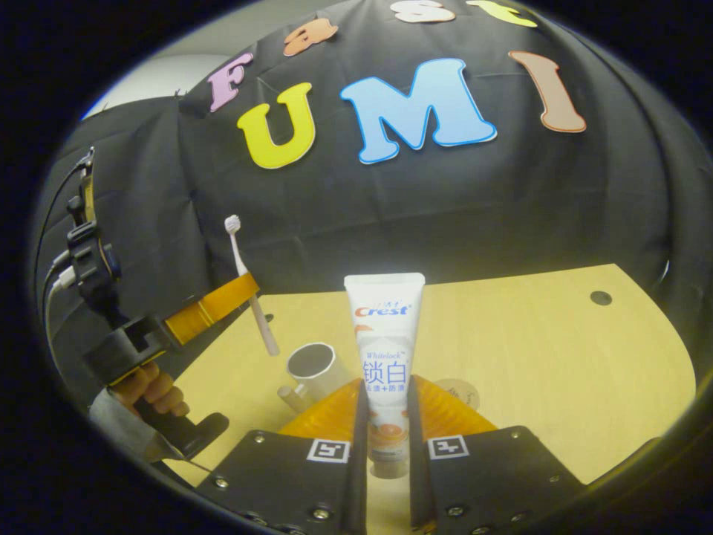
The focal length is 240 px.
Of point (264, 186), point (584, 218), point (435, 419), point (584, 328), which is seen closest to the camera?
point (435, 419)

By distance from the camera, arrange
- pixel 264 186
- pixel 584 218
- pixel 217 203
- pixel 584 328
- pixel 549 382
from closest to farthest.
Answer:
pixel 549 382
pixel 584 328
pixel 584 218
pixel 264 186
pixel 217 203

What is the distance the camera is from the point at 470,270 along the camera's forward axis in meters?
0.601

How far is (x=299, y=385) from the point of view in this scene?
28.0cm

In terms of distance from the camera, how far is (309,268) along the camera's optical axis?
824mm

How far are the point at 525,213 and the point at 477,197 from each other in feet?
0.429

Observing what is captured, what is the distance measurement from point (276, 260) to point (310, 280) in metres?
0.158

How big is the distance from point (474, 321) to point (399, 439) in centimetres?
36.9

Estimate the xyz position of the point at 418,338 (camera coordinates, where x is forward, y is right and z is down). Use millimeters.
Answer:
(426, 116, 153)

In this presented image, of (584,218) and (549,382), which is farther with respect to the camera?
(584,218)

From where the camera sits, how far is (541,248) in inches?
19.01

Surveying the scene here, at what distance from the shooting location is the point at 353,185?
25.15 inches

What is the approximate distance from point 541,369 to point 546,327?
11.3 cm

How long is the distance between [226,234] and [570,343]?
1.128 meters

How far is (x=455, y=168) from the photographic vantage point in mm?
497

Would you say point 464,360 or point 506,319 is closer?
point 464,360

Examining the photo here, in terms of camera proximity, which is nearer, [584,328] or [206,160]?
[584,328]

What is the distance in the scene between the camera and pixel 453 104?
1.355 feet

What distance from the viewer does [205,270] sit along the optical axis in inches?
37.52

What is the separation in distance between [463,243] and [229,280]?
971mm

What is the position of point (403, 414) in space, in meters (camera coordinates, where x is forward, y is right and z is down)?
(0.114, 0.025, 0.098)

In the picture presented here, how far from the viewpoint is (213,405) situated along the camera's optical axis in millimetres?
351

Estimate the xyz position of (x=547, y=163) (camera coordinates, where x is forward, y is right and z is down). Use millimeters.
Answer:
(378, 439, -288)
